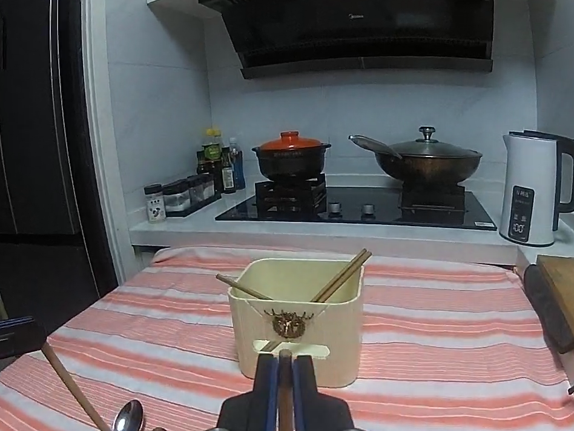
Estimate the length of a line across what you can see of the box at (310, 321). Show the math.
Real size: about 15.8 cm
Edges: (232, 318), (361, 324)
Size in the image = sqrt((361 - 232)^2 + (324 - 318)^2) = 129 px
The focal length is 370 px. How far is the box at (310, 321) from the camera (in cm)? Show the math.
Depth = focal length * real size / size in the image = 370 * 15.8 / 129 = 45.3 cm
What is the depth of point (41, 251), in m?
1.163
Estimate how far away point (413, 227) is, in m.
0.863
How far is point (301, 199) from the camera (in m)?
1.109
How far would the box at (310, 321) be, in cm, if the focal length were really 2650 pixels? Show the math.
Depth = focal length * real size / size in the image = 2650 * 15.8 / 129 = 324.6 cm
